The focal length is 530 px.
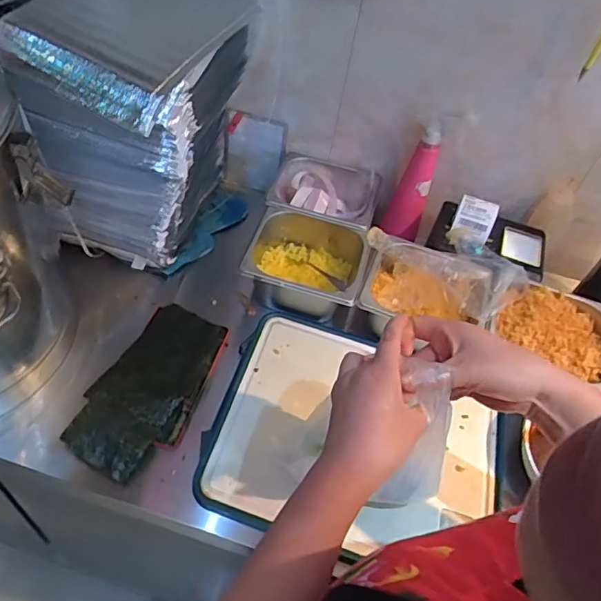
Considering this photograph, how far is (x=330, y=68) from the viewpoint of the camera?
840mm

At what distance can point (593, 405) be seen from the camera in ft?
1.43

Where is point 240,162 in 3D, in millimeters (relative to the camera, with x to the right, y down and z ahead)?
(-117, -266, 1001)

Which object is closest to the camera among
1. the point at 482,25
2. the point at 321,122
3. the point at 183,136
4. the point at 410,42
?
the point at 183,136

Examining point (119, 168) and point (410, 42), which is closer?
point (119, 168)

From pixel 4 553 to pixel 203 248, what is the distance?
0.95m

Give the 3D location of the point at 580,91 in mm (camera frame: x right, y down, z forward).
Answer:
(397, -298, 771)

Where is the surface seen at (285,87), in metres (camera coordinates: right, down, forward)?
(-0.026, -0.356, 0.874)

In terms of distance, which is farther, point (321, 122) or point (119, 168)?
point (321, 122)

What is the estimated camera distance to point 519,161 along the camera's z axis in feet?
2.99

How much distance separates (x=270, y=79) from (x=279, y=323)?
1.338 ft

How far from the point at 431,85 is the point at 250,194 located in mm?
376

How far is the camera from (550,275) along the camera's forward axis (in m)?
0.97

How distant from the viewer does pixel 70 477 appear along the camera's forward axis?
616 millimetres

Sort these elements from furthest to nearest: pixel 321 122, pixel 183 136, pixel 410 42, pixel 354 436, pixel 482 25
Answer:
pixel 321 122 > pixel 410 42 > pixel 482 25 > pixel 183 136 > pixel 354 436

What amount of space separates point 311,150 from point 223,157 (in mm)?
159

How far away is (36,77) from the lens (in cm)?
61.9

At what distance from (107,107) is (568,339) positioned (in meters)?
0.69

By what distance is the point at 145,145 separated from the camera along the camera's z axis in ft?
2.13

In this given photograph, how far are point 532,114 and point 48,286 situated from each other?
2.459ft

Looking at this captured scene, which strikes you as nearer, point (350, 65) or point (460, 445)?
point (460, 445)

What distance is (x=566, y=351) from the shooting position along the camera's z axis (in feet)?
2.46

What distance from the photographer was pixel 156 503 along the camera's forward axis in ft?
2.03
